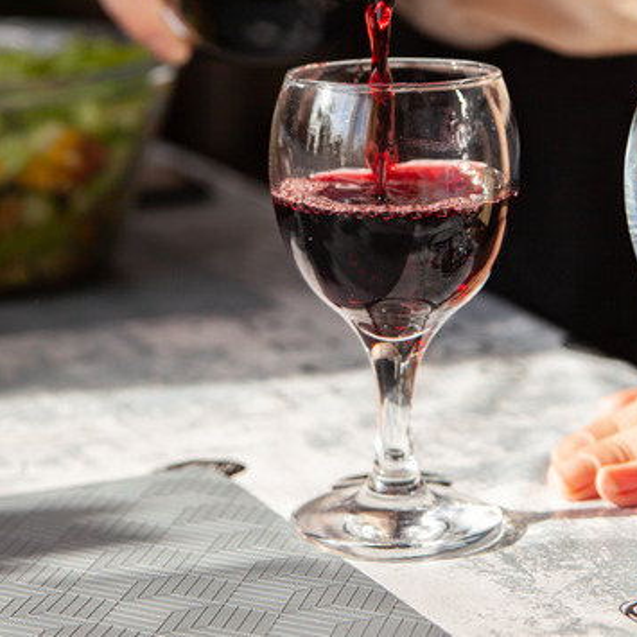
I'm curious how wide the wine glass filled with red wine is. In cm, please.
Roughly 6.0cm.
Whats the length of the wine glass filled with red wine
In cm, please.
Roughly 15.2cm.
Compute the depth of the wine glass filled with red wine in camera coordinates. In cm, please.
Roughly 68.4cm.
